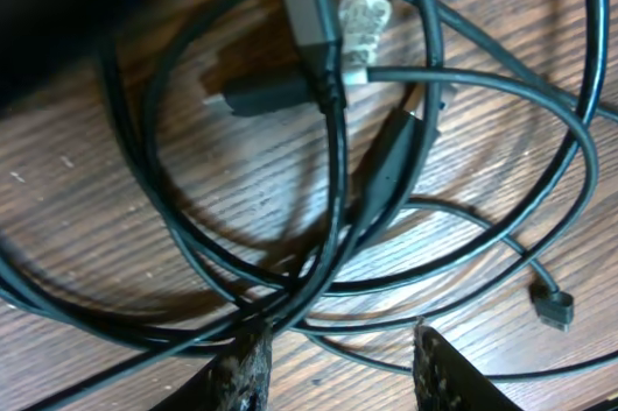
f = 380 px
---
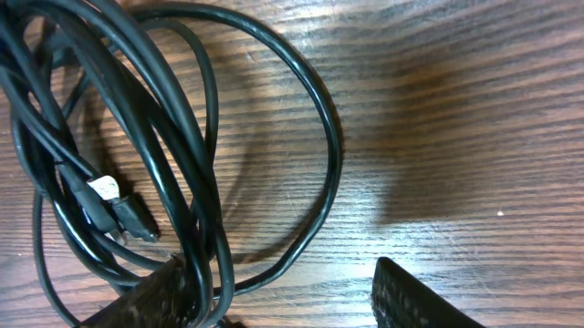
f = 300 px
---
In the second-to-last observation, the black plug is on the right.
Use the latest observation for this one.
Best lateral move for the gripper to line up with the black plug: left.
